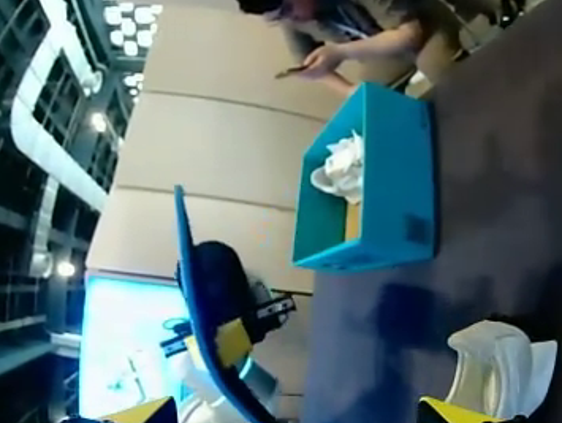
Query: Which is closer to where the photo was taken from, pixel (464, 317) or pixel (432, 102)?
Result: pixel (464, 317)
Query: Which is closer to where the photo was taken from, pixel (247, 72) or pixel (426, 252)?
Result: pixel (426, 252)
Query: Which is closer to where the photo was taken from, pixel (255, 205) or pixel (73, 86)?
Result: pixel (255, 205)
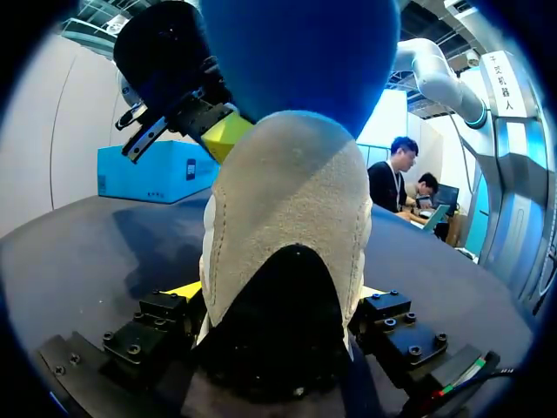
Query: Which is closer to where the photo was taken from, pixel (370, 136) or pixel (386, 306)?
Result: pixel (386, 306)
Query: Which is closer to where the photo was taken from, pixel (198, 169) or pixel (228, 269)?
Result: pixel (228, 269)
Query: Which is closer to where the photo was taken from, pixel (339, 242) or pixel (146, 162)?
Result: pixel (339, 242)
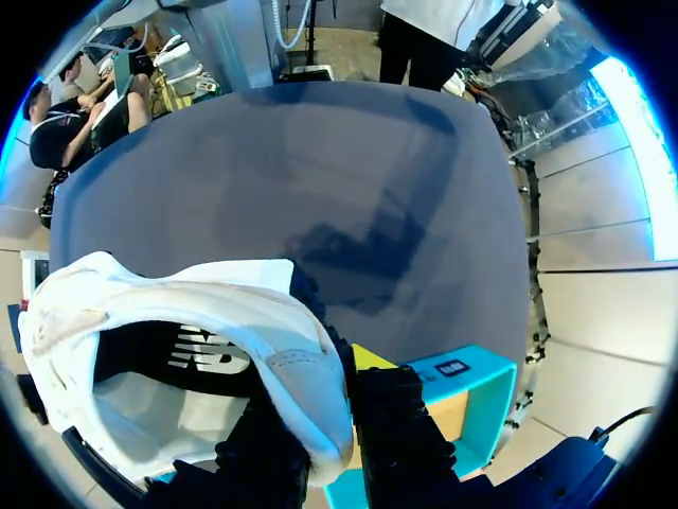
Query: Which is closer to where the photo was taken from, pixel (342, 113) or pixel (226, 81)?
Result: pixel (342, 113)
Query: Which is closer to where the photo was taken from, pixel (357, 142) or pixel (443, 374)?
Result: pixel (443, 374)
